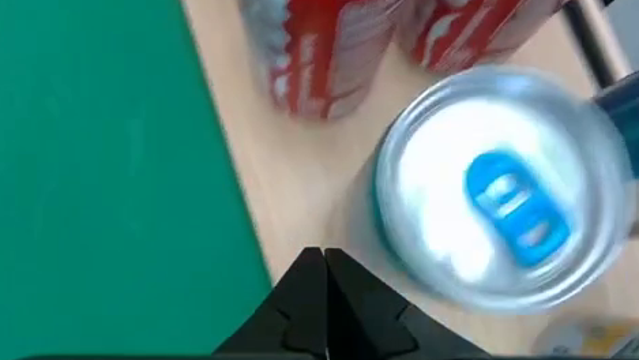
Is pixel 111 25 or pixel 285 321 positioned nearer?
pixel 285 321

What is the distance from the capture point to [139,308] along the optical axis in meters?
0.254

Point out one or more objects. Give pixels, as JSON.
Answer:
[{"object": "slim blue-tabbed can", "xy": [502, 210]}]

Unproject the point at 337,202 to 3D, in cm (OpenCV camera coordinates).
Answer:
(0.9, 1.2, 23.0)

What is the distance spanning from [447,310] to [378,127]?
100 millimetres

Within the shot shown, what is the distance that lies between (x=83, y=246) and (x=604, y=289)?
288mm

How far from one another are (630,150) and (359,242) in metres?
0.120

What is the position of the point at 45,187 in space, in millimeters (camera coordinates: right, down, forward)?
(-174, 5, 265)

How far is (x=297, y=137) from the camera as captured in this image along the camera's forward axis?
0.236 m

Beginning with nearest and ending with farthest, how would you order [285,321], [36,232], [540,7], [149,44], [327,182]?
[285,321], [540,7], [327,182], [36,232], [149,44]

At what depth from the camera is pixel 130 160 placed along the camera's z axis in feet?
0.895

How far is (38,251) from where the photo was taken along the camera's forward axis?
0.257 metres

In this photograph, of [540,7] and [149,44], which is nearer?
[540,7]

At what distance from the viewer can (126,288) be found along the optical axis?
0.840 feet

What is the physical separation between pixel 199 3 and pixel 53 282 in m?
0.188

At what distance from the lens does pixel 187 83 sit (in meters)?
0.286

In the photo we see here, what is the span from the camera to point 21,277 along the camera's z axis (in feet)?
0.829

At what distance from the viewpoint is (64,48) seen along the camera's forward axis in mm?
285
